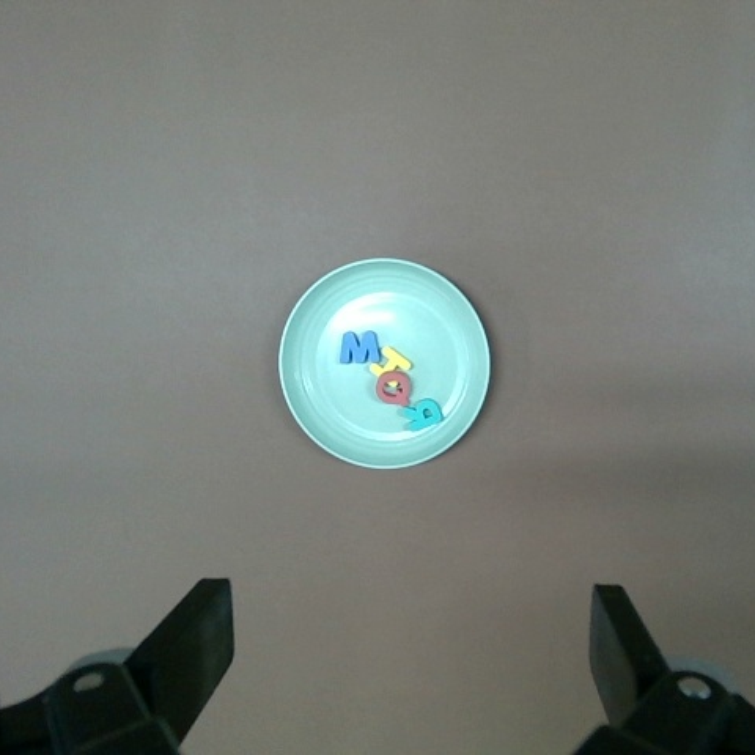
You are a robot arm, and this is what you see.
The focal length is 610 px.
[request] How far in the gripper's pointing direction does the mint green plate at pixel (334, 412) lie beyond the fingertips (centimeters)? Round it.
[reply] 44 centimeters.
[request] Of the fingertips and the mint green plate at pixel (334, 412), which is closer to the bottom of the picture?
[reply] The fingertips.
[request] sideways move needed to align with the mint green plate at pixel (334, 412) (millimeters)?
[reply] Left 106 millimeters.
